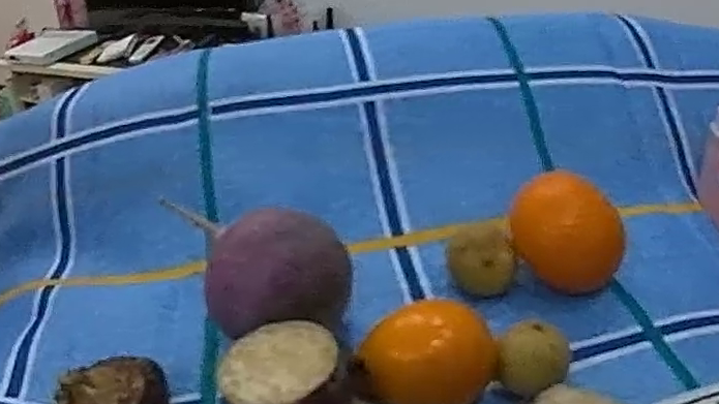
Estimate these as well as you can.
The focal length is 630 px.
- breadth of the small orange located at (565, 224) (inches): 1.9
